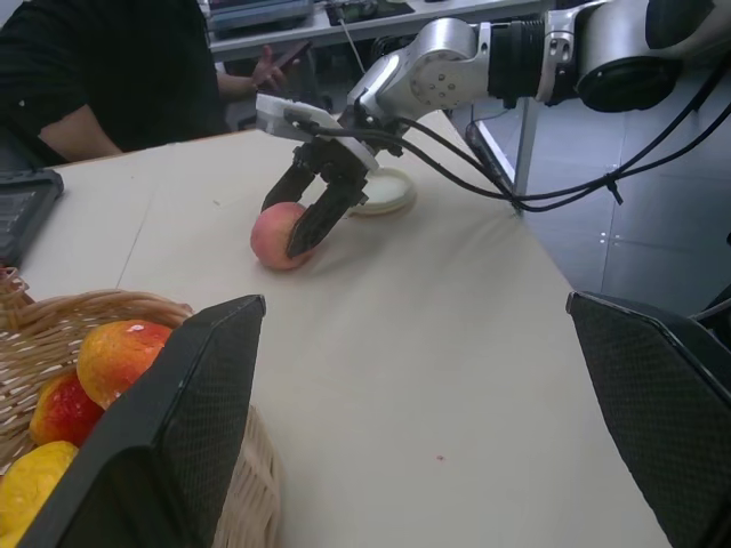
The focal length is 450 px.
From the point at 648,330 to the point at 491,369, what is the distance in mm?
259

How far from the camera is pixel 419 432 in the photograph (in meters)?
0.292

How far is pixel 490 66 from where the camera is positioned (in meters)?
0.349

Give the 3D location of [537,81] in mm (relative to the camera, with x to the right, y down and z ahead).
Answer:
(135, -153, 350)

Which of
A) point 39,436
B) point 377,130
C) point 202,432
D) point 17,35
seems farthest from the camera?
point 17,35

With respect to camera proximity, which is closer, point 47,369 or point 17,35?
point 47,369

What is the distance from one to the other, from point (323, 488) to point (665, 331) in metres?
0.244

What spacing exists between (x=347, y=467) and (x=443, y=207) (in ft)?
0.953

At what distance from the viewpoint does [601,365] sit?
0.295 ft

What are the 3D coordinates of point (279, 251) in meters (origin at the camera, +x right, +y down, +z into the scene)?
(-0.079, -0.023, 0.417)

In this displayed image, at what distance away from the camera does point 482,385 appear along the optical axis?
12.30 inches

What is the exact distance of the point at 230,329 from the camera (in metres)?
0.081

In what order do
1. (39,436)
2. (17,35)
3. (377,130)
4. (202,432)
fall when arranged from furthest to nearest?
(17,35)
(377,130)
(39,436)
(202,432)

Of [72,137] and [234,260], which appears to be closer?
[234,260]

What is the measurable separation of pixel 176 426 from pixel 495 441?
25.9 centimetres

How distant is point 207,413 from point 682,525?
7.5 centimetres

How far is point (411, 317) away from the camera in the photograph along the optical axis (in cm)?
36.9

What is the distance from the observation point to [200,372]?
67 mm

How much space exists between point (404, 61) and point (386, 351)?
24.0 cm

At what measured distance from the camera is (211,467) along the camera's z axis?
2.78 inches

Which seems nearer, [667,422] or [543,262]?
[667,422]

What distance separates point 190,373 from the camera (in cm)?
6.5

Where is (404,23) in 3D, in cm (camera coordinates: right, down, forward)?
(9.2, -58.4, 102.8)
